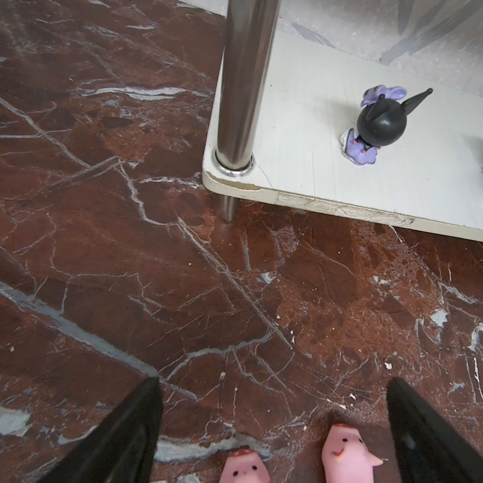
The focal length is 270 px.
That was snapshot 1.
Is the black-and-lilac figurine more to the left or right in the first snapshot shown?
Right.
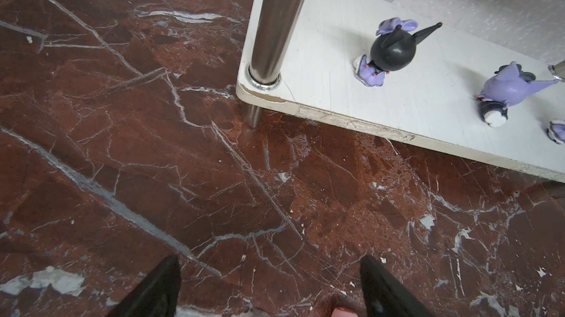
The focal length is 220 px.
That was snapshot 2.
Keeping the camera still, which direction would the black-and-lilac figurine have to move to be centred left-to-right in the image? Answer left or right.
Left.
